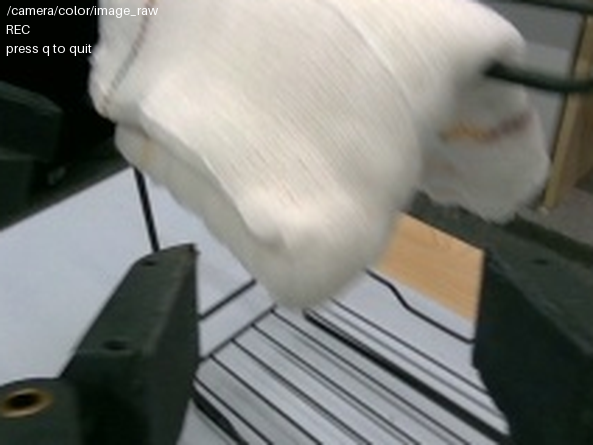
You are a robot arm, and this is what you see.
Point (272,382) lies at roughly 0.400 metres from the camera.
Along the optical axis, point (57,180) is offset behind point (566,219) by 0.256 metres.
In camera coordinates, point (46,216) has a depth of 0.562 metres.
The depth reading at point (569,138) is 1.434 metres.
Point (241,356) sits 0.419 metres from the camera.
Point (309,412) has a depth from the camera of 0.378 metres.
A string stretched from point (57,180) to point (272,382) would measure 1.550 metres.
